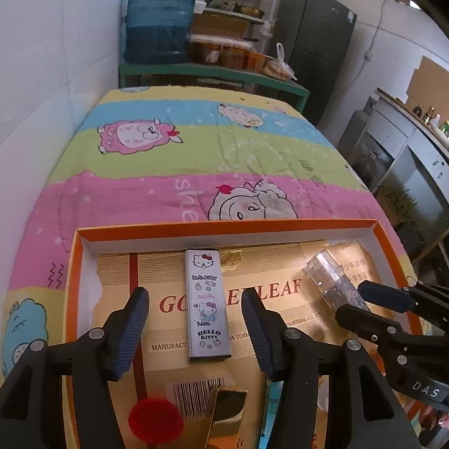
In the real world, how wide is the slim white Hello Kitty box at (207, 317)? (in centimeters)
Answer:
2.4
Where along the depth axis is the slim white Hello Kitty box at (207, 317), counting from the camera? (in centimeters)
Answer:
12.4
